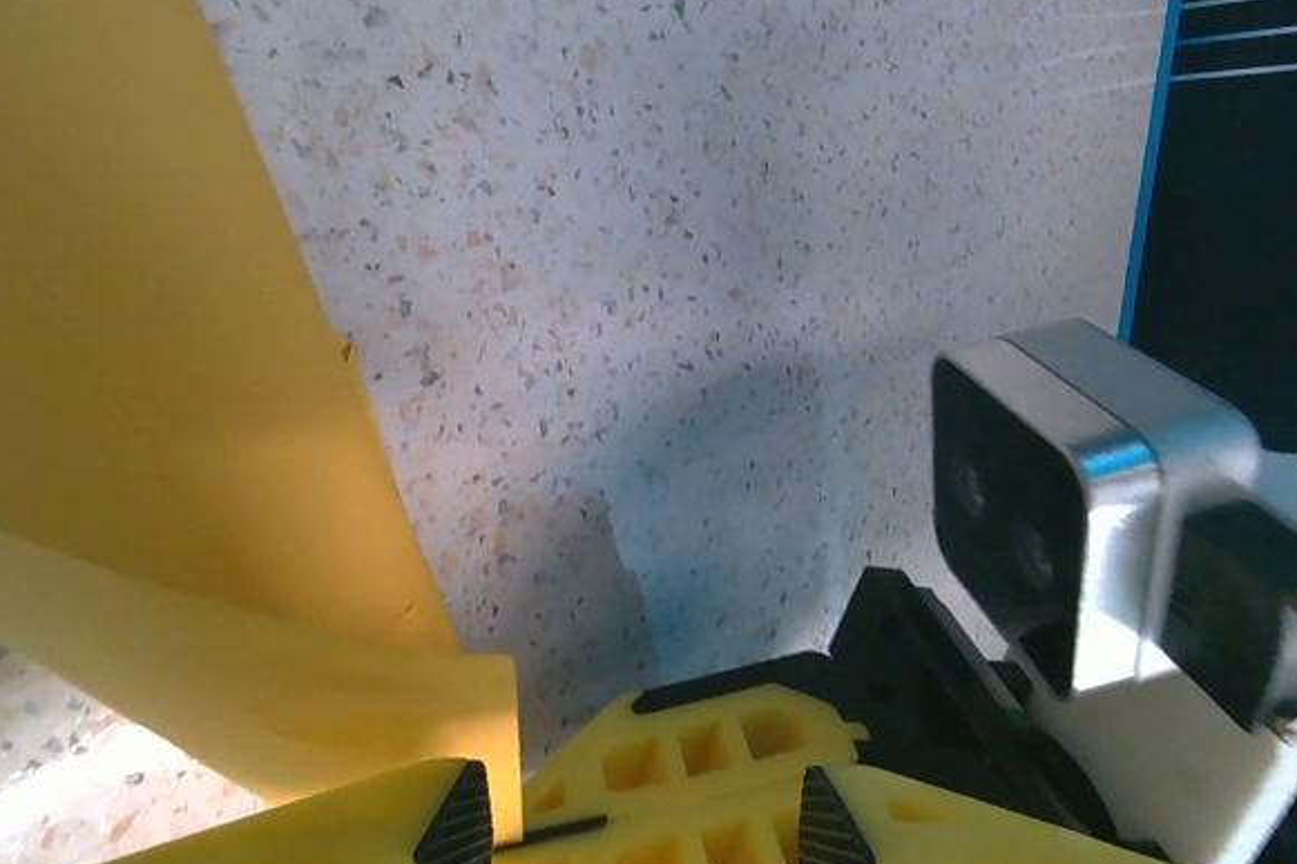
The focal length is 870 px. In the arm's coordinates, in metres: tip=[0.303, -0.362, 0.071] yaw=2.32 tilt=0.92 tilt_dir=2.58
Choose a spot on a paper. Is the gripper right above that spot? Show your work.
Paper: pixel (121, 329)
Spot straight below the gripper: (354, 658)
Gap right in the picture ~ -0.024 m
Gap up in the picture ~ 0.049 m
Picture right, in the arm's axes = (cos(yaw), sin(yaw)) = (cos(2.32), sin(2.32)) = (-0.681, 0.732)
Picture up, in the arm's axes = (-sin(yaw), cos(yaw)) = (-0.732, -0.681)
Move = gap right * picture right + gap up * picture up = -0.024 * (-0.681, 0.732) + 0.049 * (-0.732, -0.681) = (-0.020, -0.051) m
Goal = tip + move = (0.303, -0.362) + (-0.020, -0.051) = (0.283, -0.413) m
Length of the move = sqrt((-0.020)**2 + (-0.051)**2) = 0.055 m
Lined up (within 0.02 m)? 0.055 >= 0.02, so no
